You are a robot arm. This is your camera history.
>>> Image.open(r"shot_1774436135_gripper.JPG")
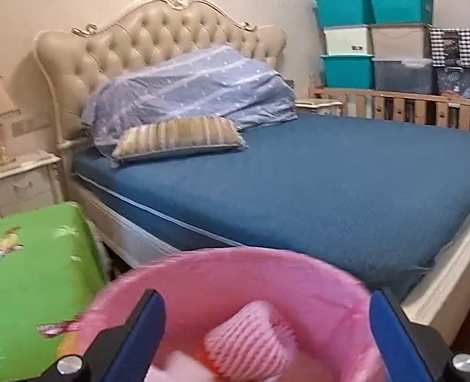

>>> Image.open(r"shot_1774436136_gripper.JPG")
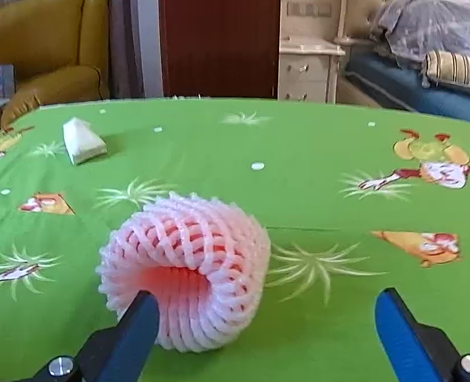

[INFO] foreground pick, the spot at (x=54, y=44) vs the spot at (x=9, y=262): The spot at (x=9, y=262).
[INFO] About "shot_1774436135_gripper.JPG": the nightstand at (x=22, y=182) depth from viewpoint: 1.60 m.
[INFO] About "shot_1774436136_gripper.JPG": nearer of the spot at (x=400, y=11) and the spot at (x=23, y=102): The spot at (x=23, y=102).
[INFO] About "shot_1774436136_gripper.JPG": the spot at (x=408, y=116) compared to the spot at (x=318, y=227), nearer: The spot at (x=318, y=227).
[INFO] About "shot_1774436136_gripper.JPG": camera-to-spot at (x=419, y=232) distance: 0.24 m.
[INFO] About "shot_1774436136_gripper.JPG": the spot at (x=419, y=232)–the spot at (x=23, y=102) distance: 1.16 m.
